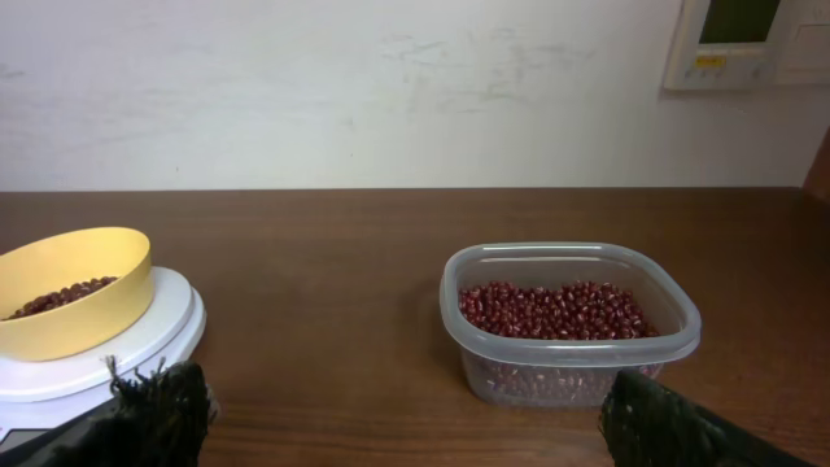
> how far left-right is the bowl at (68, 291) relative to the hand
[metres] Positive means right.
-0.282
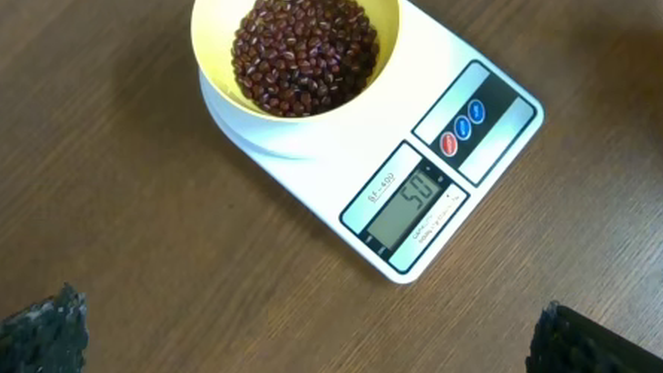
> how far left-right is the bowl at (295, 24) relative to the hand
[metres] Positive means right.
-0.013
